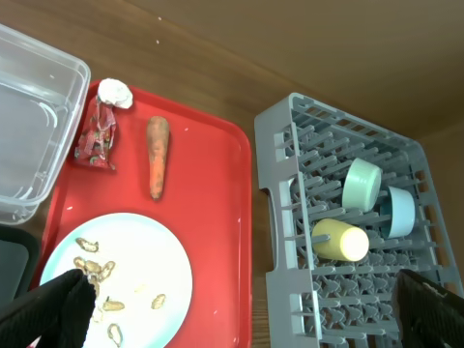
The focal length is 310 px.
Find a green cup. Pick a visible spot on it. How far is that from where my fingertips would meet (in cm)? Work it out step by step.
Where the fingertips would meet: at (239, 285), depth ≈ 9.5 cm
Green cup: at (362, 184), depth ≈ 61.0 cm
Ahead = object depth - fingertip depth = 61.0 - 9.5 = 51.5 cm
Right of the fingertips ≈ 23.4 cm
Down from the fingertips ≈ -1.4 cm
Straight-line distance = sqrt(ahead^2 + right^2 + down^2) = sqrt(51.5^2 + 23.4^2 + (-1.4)^2) = 56.6 cm
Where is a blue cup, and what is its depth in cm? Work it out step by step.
Location: (400, 210)
Edge pixels: (395, 188), (399, 236)
Apparent size = sqrt((399 - 395)^2 + (236 - 188)^2) = 48 px
True size ≈ 10.0 cm
Distance from the camera = focal length * true size / apparent size = 310 * 10.0 / 48 = 64.6 cm
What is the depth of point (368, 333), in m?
0.540
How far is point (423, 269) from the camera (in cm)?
72.5
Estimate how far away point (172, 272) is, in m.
0.442
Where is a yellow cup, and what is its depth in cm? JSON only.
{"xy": [341, 240], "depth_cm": 51.8}
